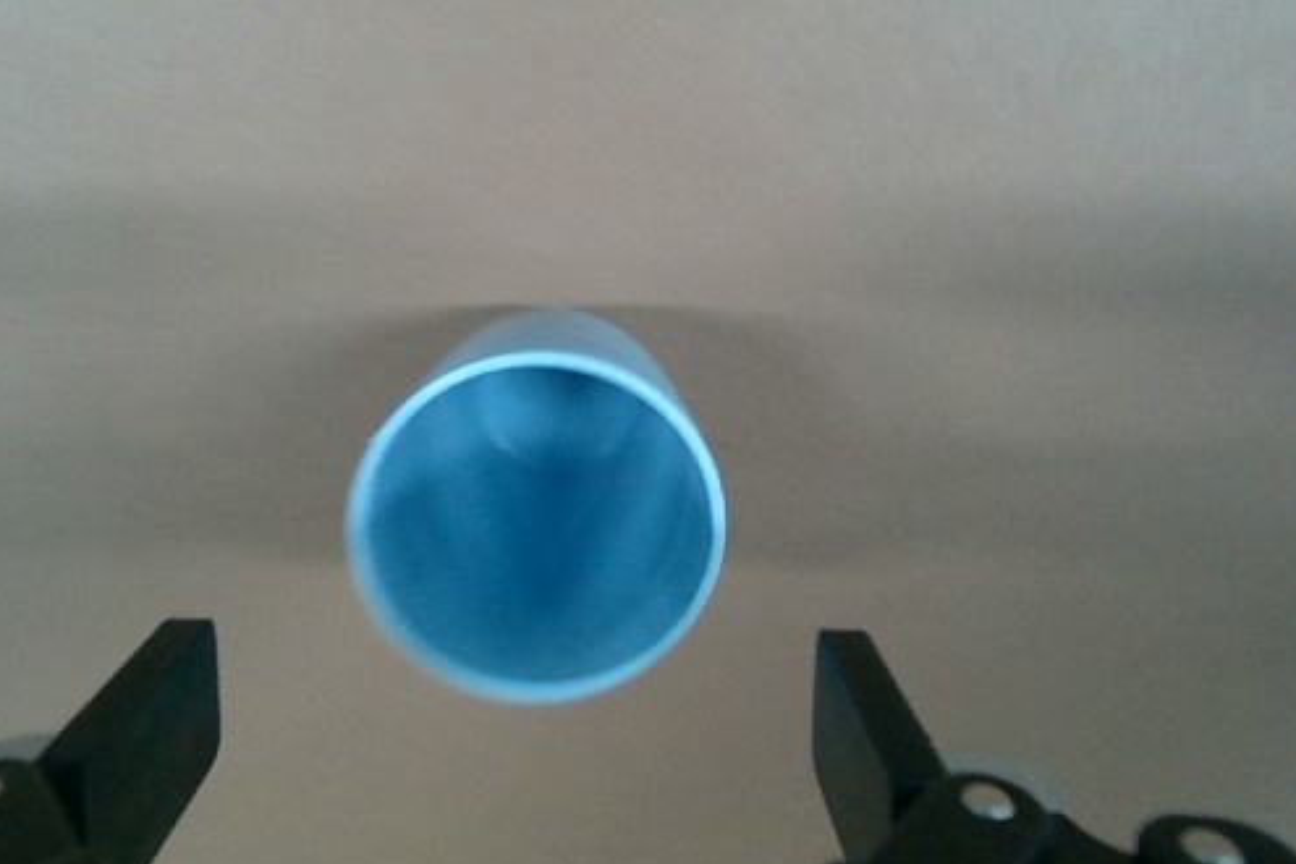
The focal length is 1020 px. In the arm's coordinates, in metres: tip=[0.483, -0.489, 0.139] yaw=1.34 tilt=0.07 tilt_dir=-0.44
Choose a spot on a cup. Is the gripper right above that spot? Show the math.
Cup: at (535, 504)
Going straight down, the gripper lands at: (554, 432)
Offset right in the image ≈ -0.006 m
Offset up in the image ≈ -0.016 m
Image right, in the arm's axes = (cos(yaw), sin(yaw)) = (cos(1.34), sin(1.34)) = (0.229, 0.973)
Image up, in the arm's axes = (-sin(yaw), cos(yaw)) = (-0.973, 0.229)
Move = offset right × image right + offset up × image up = -0.006 × (0.229, 0.973) + (-0.016) × (-0.973, 0.229) = (0.014, -0.010) m
Goal = tip + move = (0.483, -0.489) + (0.014, -0.010) = (0.497, -0.499) m
Length of the move = √(0.014² + (-0.010)²) = 0.017 m
Lined up (within 0.02 m)? 0.017 < 0.02, so yes
